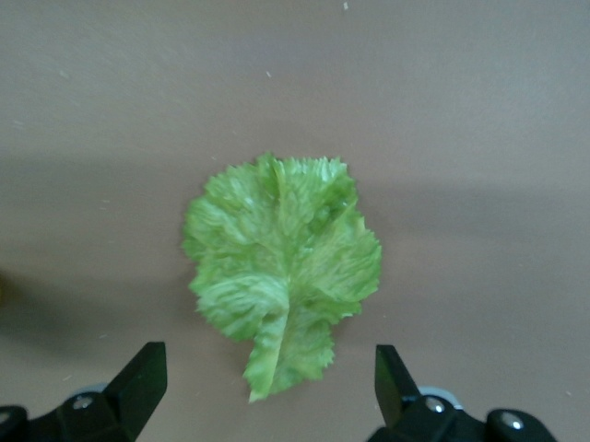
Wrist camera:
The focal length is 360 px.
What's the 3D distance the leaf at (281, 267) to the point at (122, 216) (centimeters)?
10.3
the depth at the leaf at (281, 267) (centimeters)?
22.1
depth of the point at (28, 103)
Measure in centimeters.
20.1
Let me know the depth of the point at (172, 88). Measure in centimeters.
20.2
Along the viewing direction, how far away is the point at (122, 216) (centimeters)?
21.9
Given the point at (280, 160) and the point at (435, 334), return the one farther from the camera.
point at (435, 334)
